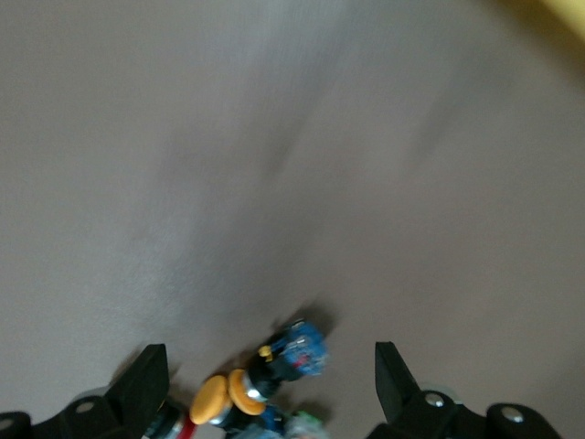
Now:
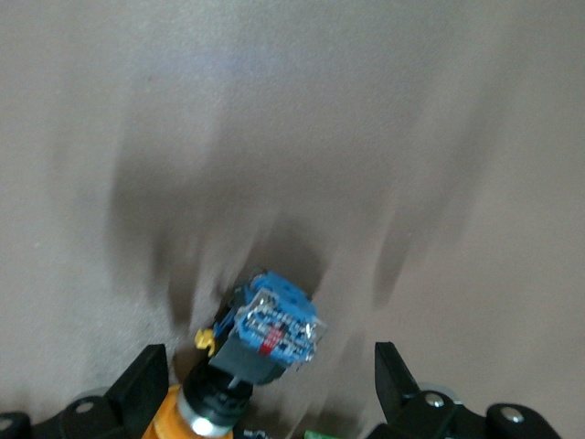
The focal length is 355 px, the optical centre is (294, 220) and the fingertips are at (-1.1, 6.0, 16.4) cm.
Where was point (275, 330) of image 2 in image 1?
[304, 356]
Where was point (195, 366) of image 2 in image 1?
[254, 362]
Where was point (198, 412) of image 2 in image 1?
[255, 386]
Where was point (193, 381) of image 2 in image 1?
[253, 371]
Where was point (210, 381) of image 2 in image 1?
[263, 374]
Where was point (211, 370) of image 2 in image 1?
[265, 368]
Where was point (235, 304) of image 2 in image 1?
[284, 337]
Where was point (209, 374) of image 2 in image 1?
[263, 370]
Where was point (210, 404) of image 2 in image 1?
[262, 384]
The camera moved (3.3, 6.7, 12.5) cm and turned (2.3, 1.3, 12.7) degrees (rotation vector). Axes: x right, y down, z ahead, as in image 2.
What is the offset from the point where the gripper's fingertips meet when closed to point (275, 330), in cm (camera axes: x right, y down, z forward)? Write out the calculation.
In image 1: (304, 356)
Lens distortion: small
Without the rotation = (304, 356) rotated by (-2.3, -1.3, -12.7) degrees = (328, 368)
Parallax in x = 328 - 275 = 53 px
Pixels from centre = 328 - 294 = 34 px
Depth = (focal length * move right - pixels from centre * move ahead) / parallax = (355 * 3.3 - 34 * 12.5) / 53 = (1171.5 - 425) / 53 = 746.5 / 53 = 14.1 cm
Right of the camera = (x - centre x) * depth / focal length = (275 - 294) * 14.1 / 355 = -0.8 cm
Down from the camera = (y - centre y) * depth / focal length = (330 - 220) * 14.1 / 355 = 4.4 cm
From the fingertips = (right, down, depth) - fingertips = (-0.8, 4.4, 14.1) - (-1.1, 6.0, 16.4) = (0.3, -1.6, -2.3) cm
Between the fingers? no
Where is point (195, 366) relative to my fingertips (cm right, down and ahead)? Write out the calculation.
In image 1: (254, 362)
Lens distortion: small
Without the rotation = (254, 362) rotated by (-2.3, -1.3, -12.7) degrees = (280, 385)
Parallax in x = 280 - 195 = 85 px
Pixels from centre = 280 - 294 = -14 px
Depth = (focal length * move right - pixels from centre * move ahead) / parallax = (355 * 3.3 - (-14) * 12.5) / 85 = (1171.5 - (-175)) / 85 = 1346.5 / 85 = 15.8 cm
Right of the camera = (x - centre x) * depth / focal length = (195 - 294) * 15.8 / 355 = -4.4 cm
Down from the camera = (y - centre y) * depth / focal length = (366 - 220) * 15.8 / 355 = 6.5 cm
From the fingertips = (right, down, depth) - fingertips = (-4.4, 6.5, 15.8) - (-1.1, 6.0, 16.4) = (-3.3, 0.5, -0.6) cm
Between the fingers? maybe
